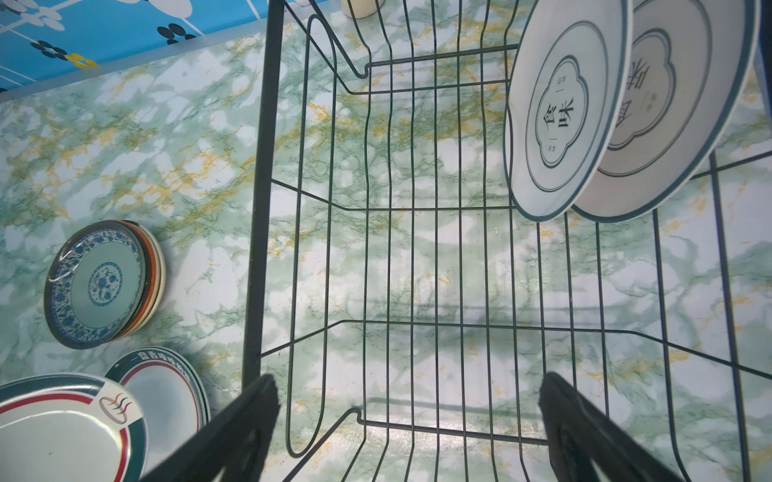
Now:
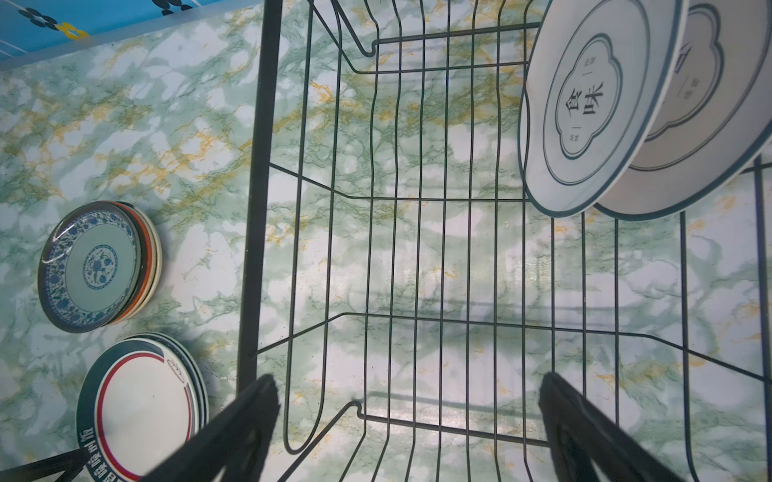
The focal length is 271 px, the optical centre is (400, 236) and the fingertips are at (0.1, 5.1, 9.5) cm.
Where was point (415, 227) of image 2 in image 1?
[409, 236]
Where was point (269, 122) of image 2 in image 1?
[271, 139]
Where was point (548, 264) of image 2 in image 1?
[536, 267]
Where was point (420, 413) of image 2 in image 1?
[419, 418]
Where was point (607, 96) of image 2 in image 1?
[577, 110]
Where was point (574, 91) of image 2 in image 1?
[550, 106]
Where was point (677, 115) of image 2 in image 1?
[641, 125]
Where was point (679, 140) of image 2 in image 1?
[645, 148]
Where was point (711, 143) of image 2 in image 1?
[670, 150]
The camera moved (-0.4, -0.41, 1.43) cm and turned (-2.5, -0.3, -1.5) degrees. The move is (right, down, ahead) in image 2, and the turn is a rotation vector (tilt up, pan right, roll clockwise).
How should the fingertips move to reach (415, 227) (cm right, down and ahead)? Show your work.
Match in image 1: (409, 236)
Lens distortion: small
Corrected for the turn = (409, 236) rotated by (2.5, 0.3, 1.5) degrees = (411, 224)
Shift in x = 411 - 415 = -4 px, too small to triangulate
Depth ≈ 30.1 cm
Right of the camera = (x - centre x) · depth / focal length = (415 - 400) · 30.1 / 271 = 1.7 cm
Down from the camera = (y - centre y) · depth / focal length = (227 - 236) · 30.1 / 271 = -1.0 cm
Offset = (right, down, depth) - fingertips = (1.7, -1.0, 30.1) - (0.1, 5.1, 9.5) = (1.6, -6.1, 20.6) cm
Would the fingertips close on that exact spot? no
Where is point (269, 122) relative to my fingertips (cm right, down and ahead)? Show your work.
Match in image 1: (271, 139)
Lens distortion: small
Corrected for the turn = (271, 139) rotated by (2.5, 0.3, 1.5) degrees = (273, 122)
Shift in x = 273 - 269 = 4 px, too small to triangulate
Depth ≈ 18.0 cm
Right of the camera ≈ -8.8 cm
Down from the camera ≈ -7.1 cm
Offset = (right, down, depth) - fingertips = (-8.8, -7.1, 18.0) - (0.1, 5.1, 9.5) = (-8.9, -12.2, 8.5) cm
Would the fingertips close on that exact spot? no
